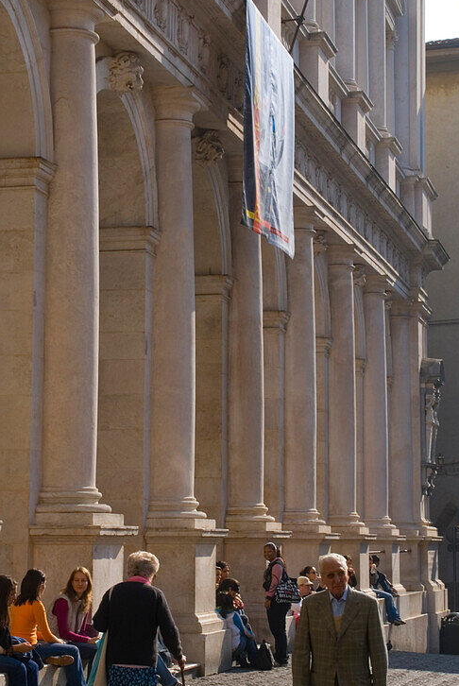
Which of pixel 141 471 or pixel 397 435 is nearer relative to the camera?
pixel 141 471

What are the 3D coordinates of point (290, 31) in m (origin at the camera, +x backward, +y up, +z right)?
(-23.59, 4.88, 0.96)

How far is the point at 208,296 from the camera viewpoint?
20.6 metres

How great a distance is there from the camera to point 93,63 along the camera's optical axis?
14.7 metres

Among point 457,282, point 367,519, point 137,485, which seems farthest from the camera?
point 457,282

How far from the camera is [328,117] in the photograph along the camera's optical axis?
24.3 m

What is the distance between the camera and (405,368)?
3451 cm

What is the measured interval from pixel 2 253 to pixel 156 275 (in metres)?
3.61

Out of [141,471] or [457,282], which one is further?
[457,282]

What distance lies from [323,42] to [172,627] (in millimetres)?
17806

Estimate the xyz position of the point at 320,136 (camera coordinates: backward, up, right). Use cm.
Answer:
(-2440, 335, 148)

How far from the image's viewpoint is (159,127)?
17.5m

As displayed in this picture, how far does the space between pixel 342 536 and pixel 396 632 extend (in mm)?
3486

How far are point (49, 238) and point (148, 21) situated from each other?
333cm

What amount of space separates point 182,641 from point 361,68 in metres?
17.5

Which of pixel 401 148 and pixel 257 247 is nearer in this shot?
pixel 257 247

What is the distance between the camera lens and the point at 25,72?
13970 mm

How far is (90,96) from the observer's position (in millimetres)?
14440

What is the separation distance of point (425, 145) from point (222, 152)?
2251cm

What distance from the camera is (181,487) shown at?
17.1 m

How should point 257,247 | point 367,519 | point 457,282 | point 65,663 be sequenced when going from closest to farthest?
point 65,663 → point 257,247 → point 367,519 → point 457,282

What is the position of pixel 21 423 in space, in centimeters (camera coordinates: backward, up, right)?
(-1385, -74, -192)

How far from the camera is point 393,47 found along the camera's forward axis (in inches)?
1420
